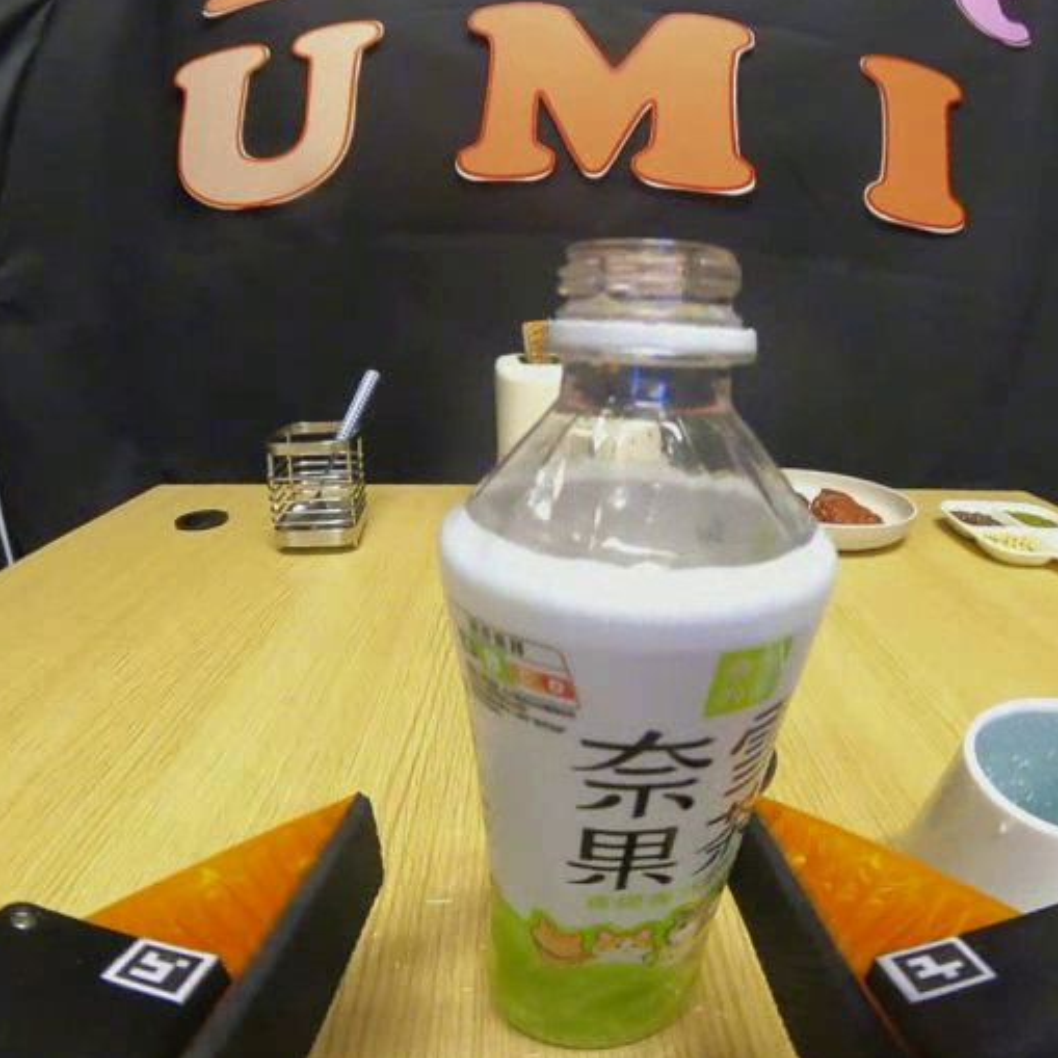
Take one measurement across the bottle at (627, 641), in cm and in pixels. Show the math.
Actual size ≈ 5.0 cm
Endpoints: (462, 661), (821, 618)
Size in the image = sqrt((821 - 462)^2 + (661 - 618)^2) = 362 px
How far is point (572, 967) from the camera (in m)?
0.117
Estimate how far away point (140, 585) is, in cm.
43.7
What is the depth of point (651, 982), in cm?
12.1
